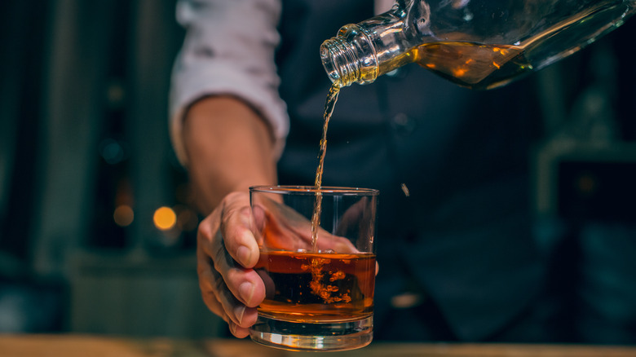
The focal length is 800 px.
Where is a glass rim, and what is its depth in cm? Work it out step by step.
Pixel: (315, 190)
Endpoints: (249, 188), (378, 191)
Size in pixels = √((378 − 249)² + (191 − 188)²) = 129 px
Physical size ≈ 8.1 cm
Depth = focal length × physical size ÷ size in pixels = 800 × 8.1 ÷ 129 = 50.2 cm
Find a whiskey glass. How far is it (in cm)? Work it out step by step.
Pixel: (315, 266)
Endpoints: (311, 186), (318, 349)
Size in pixels = √((318 − 311)² + (349 − 186)²) = 163 px
Physical size ≈ 10.3 cm
Depth = focal length × physical size ÷ size in pixels = 800 × 10.3 ÷ 163 = 50.6 cm
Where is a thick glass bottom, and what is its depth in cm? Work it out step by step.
Pixel: (313, 335)
Endpoints: (249, 333), (372, 335)
Size in pixels = √((372 − 249)² + (335 − 333)²) = 123 px
Physical size ≈ 7.7 cm
Depth = focal length × physical size ÷ size in pixels = 800 × 7.7 ÷ 123 = 50.1 cm
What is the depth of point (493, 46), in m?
0.544
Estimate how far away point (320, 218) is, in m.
0.499
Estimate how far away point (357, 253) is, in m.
0.508
